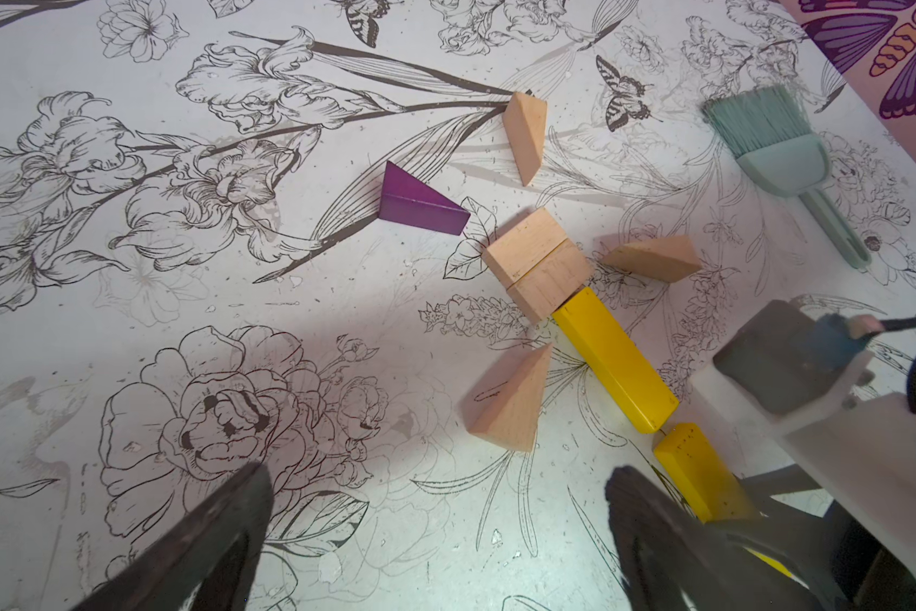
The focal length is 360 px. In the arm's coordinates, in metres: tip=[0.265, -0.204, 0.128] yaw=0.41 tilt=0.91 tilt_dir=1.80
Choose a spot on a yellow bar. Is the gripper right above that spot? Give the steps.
Yellow bar: at (594, 332)
Going straight down, the gripper lands at: (394, 469)
Error right in the picture ≈ 0.127 m
Error up in the picture ≈ 0.077 m
Picture right, in the arm's axes = (cos(yaw), sin(yaw)) = (cos(0.41), sin(0.41)) = (0.917, 0.399)
Picture up, in the arm's axes = (-sin(yaw), cos(yaw)) = (-0.399, 0.917)
Move = error right · picture right + error up · picture up = 0.127 · (0.917, 0.399) + 0.077 · (-0.399, 0.917) = (0.086, 0.121) m
Target = tip + move = (0.265, -0.204) + (0.086, 0.121) = (0.351, -0.083) m
Length of the move = √(0.086² + 0.121²) = 0.148 m
Lined up (within 0.02 m)? 0.148 ≥ 0.02, so no
